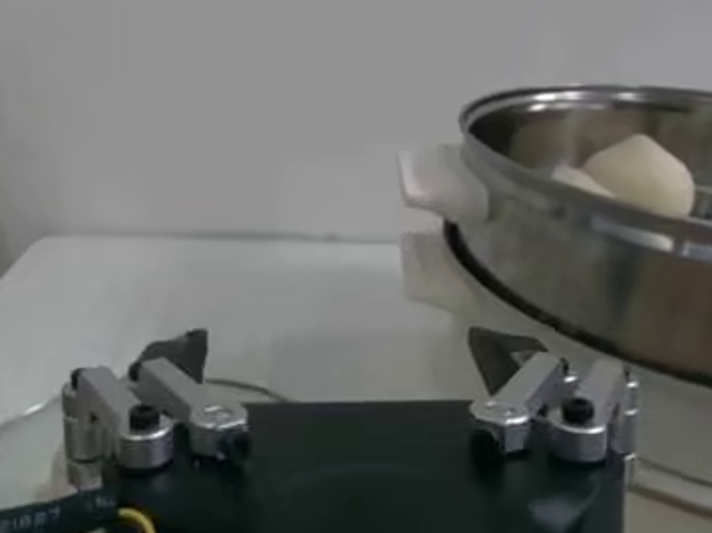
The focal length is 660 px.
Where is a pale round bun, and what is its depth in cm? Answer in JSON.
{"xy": [639, 172], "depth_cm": 43.3}
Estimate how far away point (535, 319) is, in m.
0.321
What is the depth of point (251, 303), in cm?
61.3
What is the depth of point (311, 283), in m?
0.647
